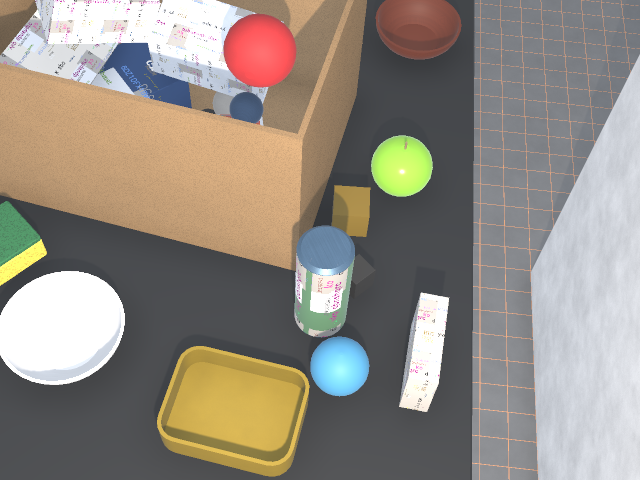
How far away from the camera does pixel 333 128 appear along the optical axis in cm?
89.6

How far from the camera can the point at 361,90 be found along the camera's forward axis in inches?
40.95

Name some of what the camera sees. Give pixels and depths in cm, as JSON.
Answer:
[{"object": "bowl", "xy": [61, 327], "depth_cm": 84.8}, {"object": "block", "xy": [361, 276], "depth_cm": 86.1}]

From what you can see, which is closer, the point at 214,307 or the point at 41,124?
the point at 41,124

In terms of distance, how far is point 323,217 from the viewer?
93.7 centimetres

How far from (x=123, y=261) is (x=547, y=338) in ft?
2.977

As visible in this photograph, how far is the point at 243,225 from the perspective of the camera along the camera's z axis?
85.1 centimetres

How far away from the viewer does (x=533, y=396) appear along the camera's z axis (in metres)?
1.579

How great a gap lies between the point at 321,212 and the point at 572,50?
1358 millimetres

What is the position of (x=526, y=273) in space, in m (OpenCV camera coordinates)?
(0.422, 0.068, 1.723)

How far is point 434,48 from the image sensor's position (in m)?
1.078

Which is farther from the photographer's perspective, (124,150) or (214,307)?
(214,307)

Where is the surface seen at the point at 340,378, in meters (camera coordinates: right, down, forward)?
(0.019, 0.129, 0.784)

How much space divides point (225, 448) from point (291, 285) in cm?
18.7

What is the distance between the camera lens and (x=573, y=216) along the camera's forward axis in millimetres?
1453

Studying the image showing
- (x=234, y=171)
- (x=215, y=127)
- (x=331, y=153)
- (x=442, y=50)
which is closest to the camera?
(x=215, y=127)

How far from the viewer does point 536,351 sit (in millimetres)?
1607

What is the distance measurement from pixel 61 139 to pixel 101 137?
4.9 centimetres
